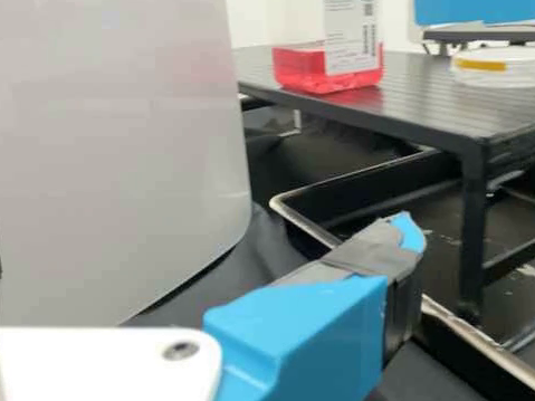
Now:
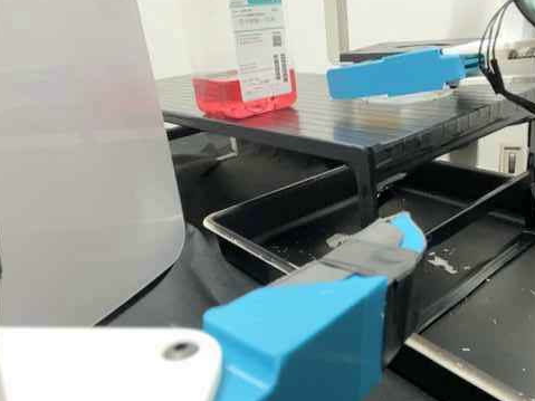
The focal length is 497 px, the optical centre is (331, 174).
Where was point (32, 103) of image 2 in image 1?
[108, 62]
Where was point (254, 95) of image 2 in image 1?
[338, 69]
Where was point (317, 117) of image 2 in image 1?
[407, 98]
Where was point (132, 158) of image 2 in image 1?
[204, 129]
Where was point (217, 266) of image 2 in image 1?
[282, 250]
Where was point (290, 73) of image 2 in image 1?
[379, 47]
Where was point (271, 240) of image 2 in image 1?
[340, 228]
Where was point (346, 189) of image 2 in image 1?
[416, 179]
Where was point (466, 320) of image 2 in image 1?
out of view
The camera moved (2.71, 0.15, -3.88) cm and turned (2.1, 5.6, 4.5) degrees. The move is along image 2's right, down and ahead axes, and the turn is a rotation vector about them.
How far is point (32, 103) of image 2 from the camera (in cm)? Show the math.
Same point in image 1: (108, 62)
Lens distortion: too large to triangulate
Depth ≈ 33.9 cm
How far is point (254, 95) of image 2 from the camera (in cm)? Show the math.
Same point in image 1: (338, 69)
Lens distortion: small
Without the rotation = (338, 69) rotated by (-2.1, -5.6, -4.5) degrees = (282, 89)
Parallax in x = 282 - 254 = 28 px
Pixels from centre = 282 - 331 = -49 px
Depth = (focal length · move right - pixels from centre · move ahead) / parallax = (497 · 2.71 - (-49) · (-3.88)) / 28 = (1346.87 - 190.12) / 28 = 1156.75 / 28 = 41.3 cm
